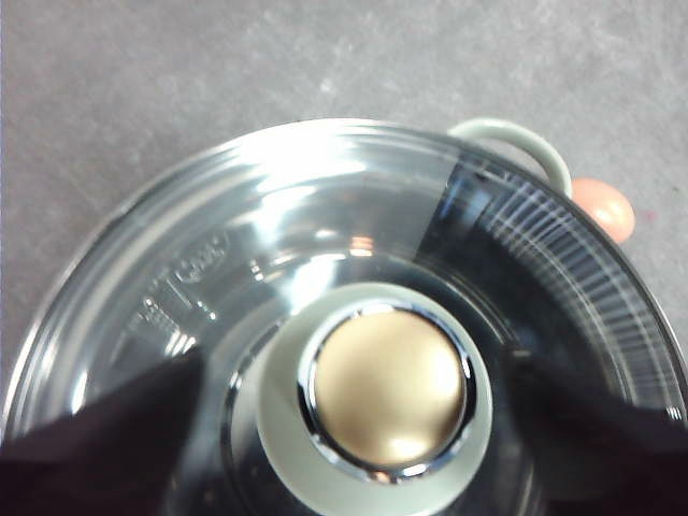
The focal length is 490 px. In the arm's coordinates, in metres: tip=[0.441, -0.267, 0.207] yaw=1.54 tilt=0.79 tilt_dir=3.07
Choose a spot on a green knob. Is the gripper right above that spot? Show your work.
Green knob: at (282, 413)
Spot straight below the gripper: (351, 357)
Error right in the image ≈ -0.020 m
Error up in the image ≈ -0.012 m
Image right, in the arm's axes = (cos(yaw), sin(yaw)) = (cos(1.54), sin(1.54)) = (0.031, 1.000)
Image up, in the arm's axes = (-sin(yaw), cos(yaw)) = (-1.000, 0.031)
Move = error right × image right + error up × image up = -0.020 × (0.031, 1.000) + (-0.012) × (-1.000, 0.031) = (0.011, -0.020) m
New position = tip + move = (0.441, -0.267) + (0.011, -0.020) = (0.452, -0.287) m
Length of the move = √(0.011² + (-0.020)²) = 0.023 m
Lined up (within 0.02 m)? 0.023 ≥ 0.02, so no
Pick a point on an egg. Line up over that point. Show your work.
Egg: at (604, 205)
Spot straight below the gripper: (351, 357)
Error right in the image ≈ 0.177 m
Error up in the image ≈ 0.139 m
Image right, in the arm's axes = (cos(yaw), sin(yaw)) = (cos(1.54), sin(1.54)) = (0.031, 1.000)
Image up, in the arm's axes = (-sin(yaw), cos(yaw)) = (-1.000, 0.031)
Move = error right × image right + error up × image up = 0.177 × (0.031, 1.000) + 0.139 × (-1.000, 0.031) = (-0.134, 0.181) m
New position = tip + move = (0.441, -0.267) + (-0.134, 0.181) = (0.307, -0.086) m
Length of the move = √((-0.134)² + 0.181²) = 0.225 m
Lined up already (within 0.02 m)? 0.225 ≥ 0.02, so no
